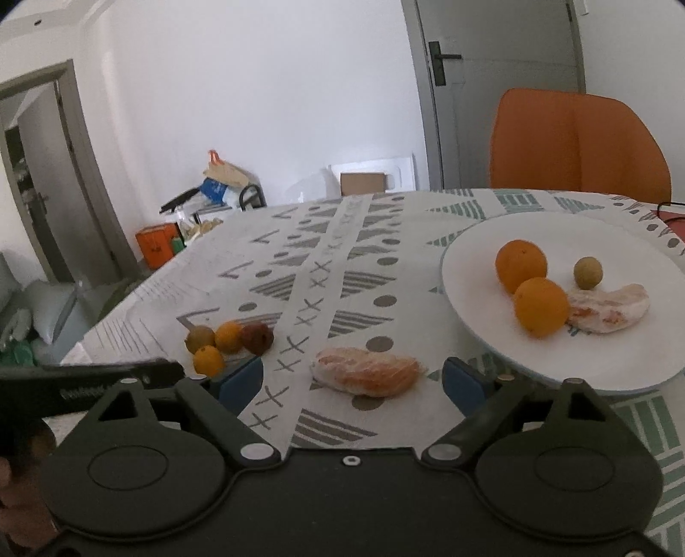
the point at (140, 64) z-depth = 1467mm
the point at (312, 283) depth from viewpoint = 294mm
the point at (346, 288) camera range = 281mm
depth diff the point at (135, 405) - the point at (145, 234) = -2049mm
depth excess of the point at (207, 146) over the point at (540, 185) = 1204mm
